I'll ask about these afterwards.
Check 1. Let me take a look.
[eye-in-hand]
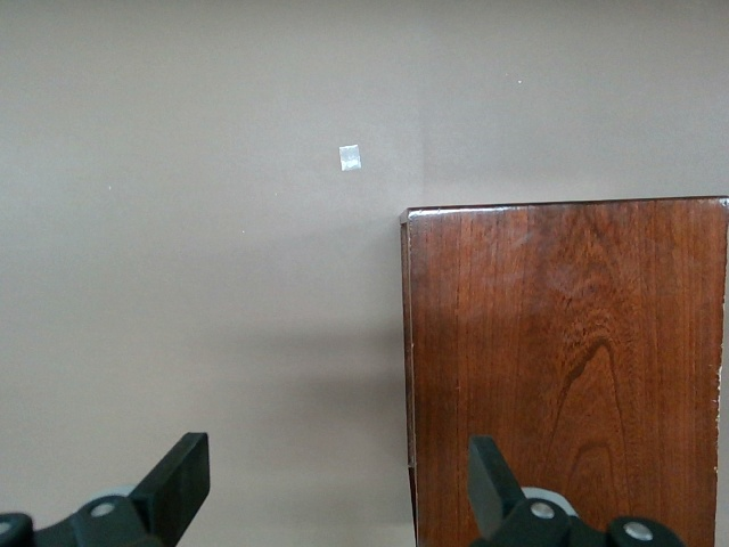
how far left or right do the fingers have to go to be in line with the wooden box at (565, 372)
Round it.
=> Probably 17 cm right.
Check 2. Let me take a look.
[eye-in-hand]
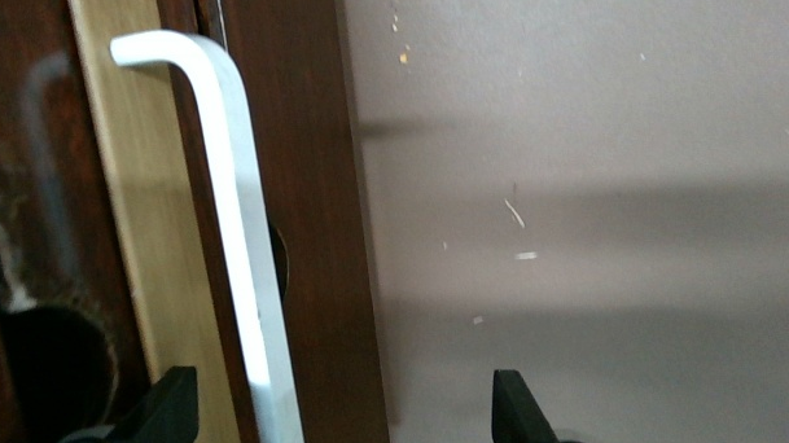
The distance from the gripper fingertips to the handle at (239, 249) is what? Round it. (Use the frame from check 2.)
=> The gap is 6 cm.
